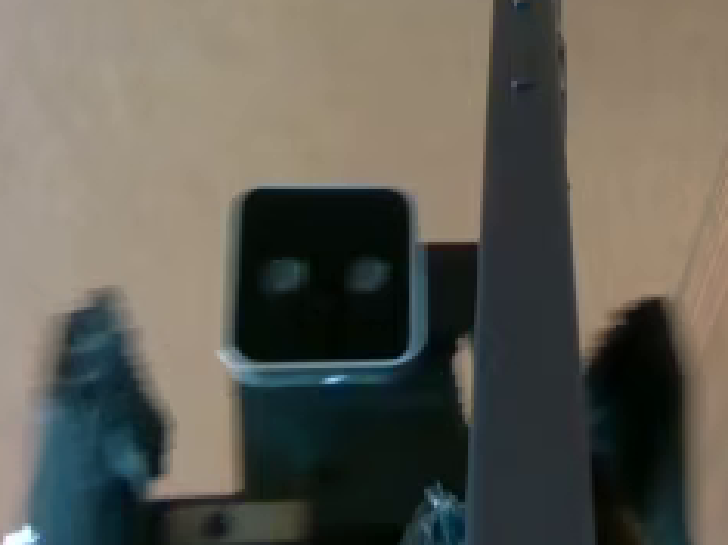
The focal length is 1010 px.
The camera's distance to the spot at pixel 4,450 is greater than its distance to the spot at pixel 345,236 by 46.5 centimeters.
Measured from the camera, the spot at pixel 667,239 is 65.9 centimeters away.
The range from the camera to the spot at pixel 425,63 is 49.2 centimeters.
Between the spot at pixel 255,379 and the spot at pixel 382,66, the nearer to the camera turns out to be the spot at pixel 255,379.
